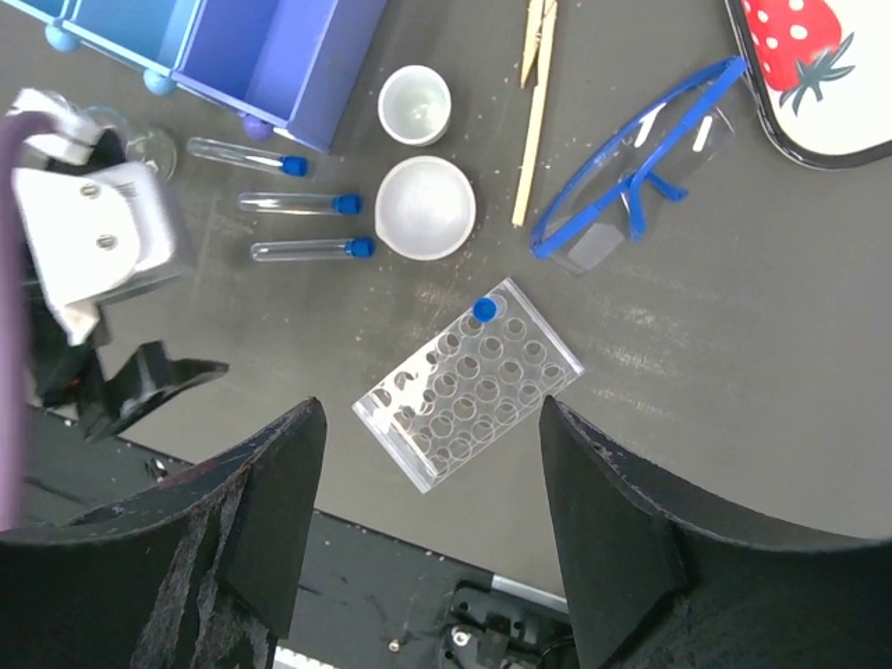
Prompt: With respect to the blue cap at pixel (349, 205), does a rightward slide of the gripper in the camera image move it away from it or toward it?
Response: Away from it.

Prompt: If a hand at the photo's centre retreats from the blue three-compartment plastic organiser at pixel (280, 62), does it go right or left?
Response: Right.

